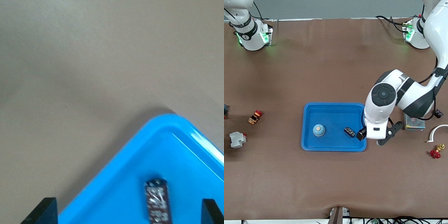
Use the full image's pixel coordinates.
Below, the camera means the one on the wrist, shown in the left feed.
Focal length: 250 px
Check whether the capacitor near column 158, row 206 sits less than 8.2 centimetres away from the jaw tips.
no
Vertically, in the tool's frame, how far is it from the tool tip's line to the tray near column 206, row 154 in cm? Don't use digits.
up by one centimetre
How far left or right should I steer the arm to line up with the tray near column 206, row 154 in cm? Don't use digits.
right by eight centimetres
